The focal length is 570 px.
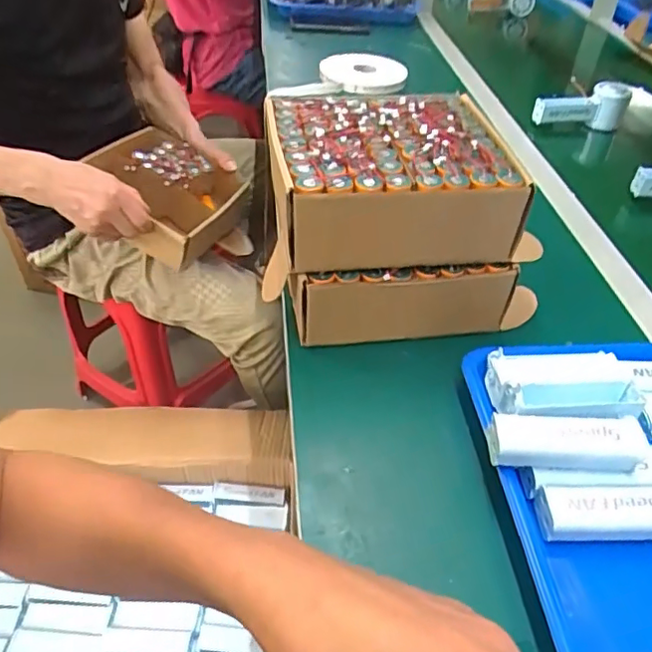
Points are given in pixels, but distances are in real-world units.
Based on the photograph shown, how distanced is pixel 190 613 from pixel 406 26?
113.0cm

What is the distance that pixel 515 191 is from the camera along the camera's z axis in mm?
438

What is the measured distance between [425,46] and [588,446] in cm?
102.8

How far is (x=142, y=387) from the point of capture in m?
1.37

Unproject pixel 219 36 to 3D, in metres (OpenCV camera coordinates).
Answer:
(-0.255, -0.695, 1.427)

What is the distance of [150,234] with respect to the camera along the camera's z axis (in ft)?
2.74

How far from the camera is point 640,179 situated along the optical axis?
2.319ft

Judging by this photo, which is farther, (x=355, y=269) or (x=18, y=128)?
(x=18, y=128)

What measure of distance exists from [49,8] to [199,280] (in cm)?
42.1

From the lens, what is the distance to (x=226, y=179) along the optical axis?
3.065 feet

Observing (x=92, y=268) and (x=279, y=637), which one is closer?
(x=279, y=637)

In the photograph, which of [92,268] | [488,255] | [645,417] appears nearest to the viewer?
[645,417]

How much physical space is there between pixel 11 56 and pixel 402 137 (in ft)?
2.10

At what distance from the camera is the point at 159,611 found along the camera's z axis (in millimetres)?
674

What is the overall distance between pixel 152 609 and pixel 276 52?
894 mm

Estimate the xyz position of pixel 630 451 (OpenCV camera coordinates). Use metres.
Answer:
(0.208, 0.086, 0.377)

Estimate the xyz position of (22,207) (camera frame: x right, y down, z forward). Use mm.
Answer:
(-480, -186, 932)

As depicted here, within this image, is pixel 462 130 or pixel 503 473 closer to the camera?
pixel 503 473

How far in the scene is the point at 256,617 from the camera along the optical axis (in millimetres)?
218

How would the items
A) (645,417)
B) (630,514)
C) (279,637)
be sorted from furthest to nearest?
1. (645,417)
2. (630,514)
3. (279,637)

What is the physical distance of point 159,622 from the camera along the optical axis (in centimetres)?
66.7

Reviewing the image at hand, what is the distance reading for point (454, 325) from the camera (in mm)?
518

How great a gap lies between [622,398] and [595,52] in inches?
49.22
